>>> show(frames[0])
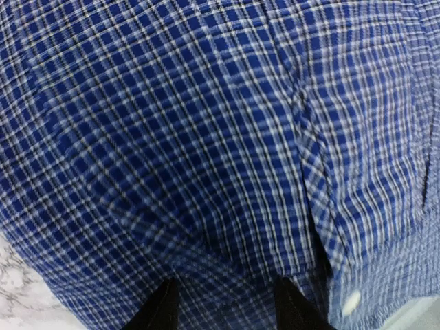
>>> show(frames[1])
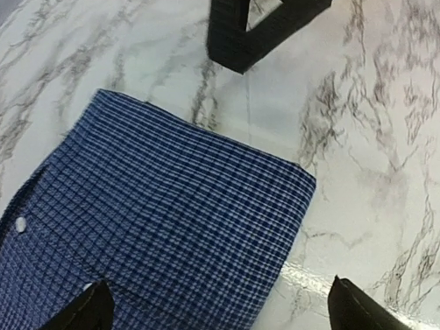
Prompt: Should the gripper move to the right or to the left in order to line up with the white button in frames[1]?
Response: left

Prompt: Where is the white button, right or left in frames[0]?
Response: right

